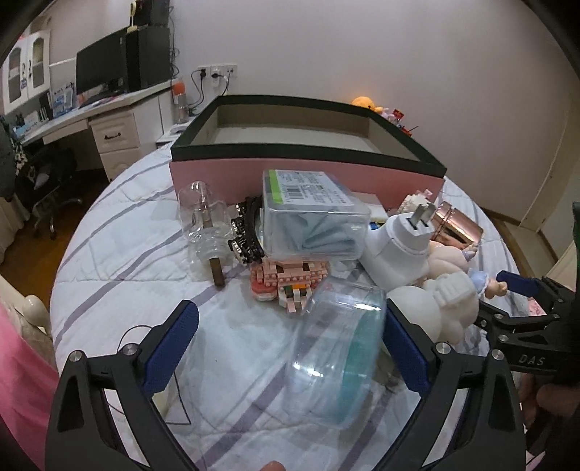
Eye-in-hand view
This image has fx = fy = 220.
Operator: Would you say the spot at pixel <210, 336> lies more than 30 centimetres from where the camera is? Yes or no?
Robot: No.
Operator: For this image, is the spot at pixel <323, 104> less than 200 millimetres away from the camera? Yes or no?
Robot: No.
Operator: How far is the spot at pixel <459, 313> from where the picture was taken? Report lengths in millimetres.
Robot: Approx. 106 millimetres.
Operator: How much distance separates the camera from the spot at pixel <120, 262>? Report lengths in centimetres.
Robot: Approx. 15.9 centimetres.
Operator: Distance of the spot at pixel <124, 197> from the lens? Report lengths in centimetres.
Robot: Approx. 21.9 centimetres.
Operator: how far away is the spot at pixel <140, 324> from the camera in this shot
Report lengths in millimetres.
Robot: Approx. 127 millimetres.
